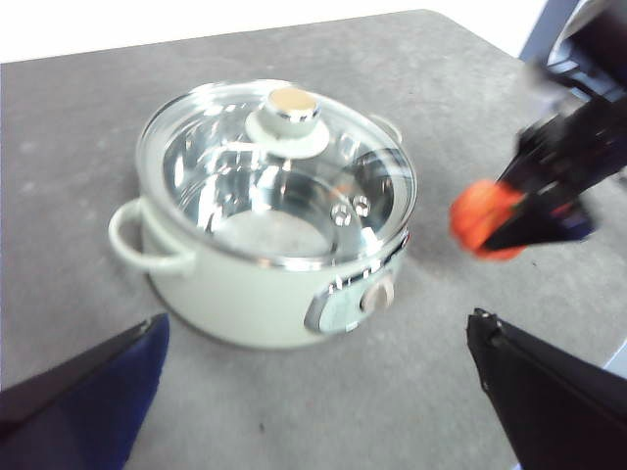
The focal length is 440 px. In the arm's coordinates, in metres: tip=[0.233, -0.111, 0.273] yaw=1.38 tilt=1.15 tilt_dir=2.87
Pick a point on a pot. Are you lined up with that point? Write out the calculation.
Pot: at (246, 284)
Going straight down, the gripper lands: below the picture
Gap right in the picture ≈ -0.031 m
Gap up in the picture ≈ 0.127 m
Picture right, in the arm's axes = (cos(yaw), sin(yaw)) = (cos(1.38), sin(1.38)) = (0.190, 0.982)
Picture up, in the arm's axes = (-sin(yaw), cos(yaw)) = (-0.982, 0.190)
Move = gap right × picture right + gap up × picture up = -0.031 × (0.190, 0.982) + 0.127 × (-0.982, 0.190) = (-0.131, -0.006) m
Goal = tip + move = (0.233, -0.111) + (-0.131, -0.006) = (0.102, -0.117) m
Length of the move = √((-0.131)² + (-0.006)²) = 0.131 m
Lined up (within 0.02 m)? 0.131 ≥ 0.02, so no
